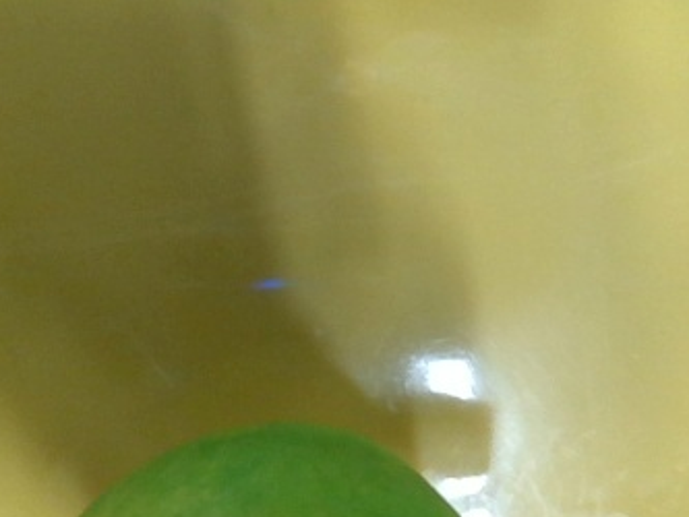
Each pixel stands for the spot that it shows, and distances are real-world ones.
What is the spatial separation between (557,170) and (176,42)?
94 mm

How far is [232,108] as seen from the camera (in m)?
0.19

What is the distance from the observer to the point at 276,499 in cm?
11.0

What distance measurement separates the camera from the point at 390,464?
0.13 m

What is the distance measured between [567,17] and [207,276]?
0.344 feet

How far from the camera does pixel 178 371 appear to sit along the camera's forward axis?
0.613ft

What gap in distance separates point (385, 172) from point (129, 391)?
0.08 metres

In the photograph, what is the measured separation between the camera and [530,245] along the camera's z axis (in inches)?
7.58

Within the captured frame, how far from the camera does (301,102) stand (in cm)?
18.9

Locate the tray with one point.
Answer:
(354,112)

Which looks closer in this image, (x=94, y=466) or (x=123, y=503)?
(x=123, y=503)

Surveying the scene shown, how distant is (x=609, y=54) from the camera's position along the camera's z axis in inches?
7.62

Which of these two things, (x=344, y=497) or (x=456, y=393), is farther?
(x=456, y=393)

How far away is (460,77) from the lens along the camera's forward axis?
191 mm

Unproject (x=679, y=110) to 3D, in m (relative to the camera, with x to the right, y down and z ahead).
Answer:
(0.081, -0.035, 0.195)

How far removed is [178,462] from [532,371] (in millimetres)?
101

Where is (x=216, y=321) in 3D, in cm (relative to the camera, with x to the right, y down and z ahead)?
(-3.0, 1.5, 18.7)
